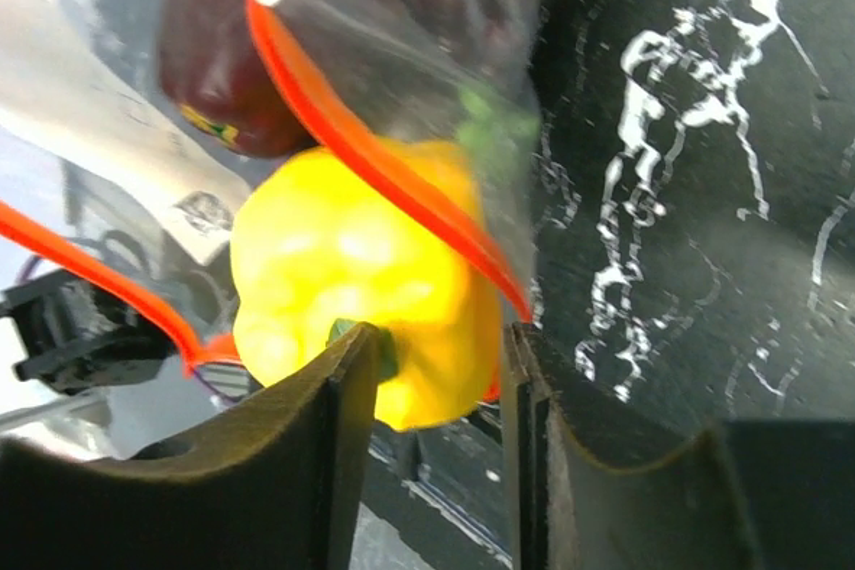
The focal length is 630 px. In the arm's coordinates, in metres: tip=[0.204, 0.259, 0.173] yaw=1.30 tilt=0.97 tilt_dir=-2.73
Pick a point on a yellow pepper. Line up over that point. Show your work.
Yellow pepper: pixel (337, 261)
Spot straight below the gripper: (437, 333)
Error right in the image ≈ -0.018 m
Error up in the image ≈ 0.017 m
Image right, in the arm's axes = (cos(yaw), sin(yaw)) = (cos(1.30), sin(1.30)) = (0.267, 0.964)
Image up, in the arm's axes = (-sin(yaw), cos(yaw)) = (-0.964, 0.267)
Move = error right × image right + error up × image up = -0.018 × (0.267, 0.964) + 0.017 × (-0.964, 0.267) = (-0.021, -0.013) m
Goal = tip + move = (0.204, 0.259) + (-0.021, -0.013) = (0.183, 0.246) m
Length of the move = √((-0.021)² + (-0.013)²) = 0.025 m
Already lined up (within 0.02 m)? 0.025 ≥ 0.02, so no
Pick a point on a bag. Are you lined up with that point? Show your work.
Bag: pixel (90, 60)
Spot straight below the gripper: (437, 333)
Error right in the image ≈ -0.060 m
Error up in the image ≈ 0.062 m
Image right, in the arm's axes = (cos(yaw), sin(yaw)) = (cos(1.30), sin(1.30)) = (0.267, 0.964)
Image up, in the arm's axes = (-sin(yaw), cos(yaw)) = (-0.964, 0.267)
Move = error right × image right + error up × image up = -0.060 × (0.267, 0.964) + 0.062 × (-0.964, 0.267) = (-0.076, -0.041) m
Goal = tip + move = (0.204, 0.259) + (-0.076, -0.041) = (0.128, 0.218) m
Length of the move = √((-0.076)² + (-0.041)²) = 0.086 m
Lined up (within 0.02 m)? 0.086 ≥ 0.02, so no
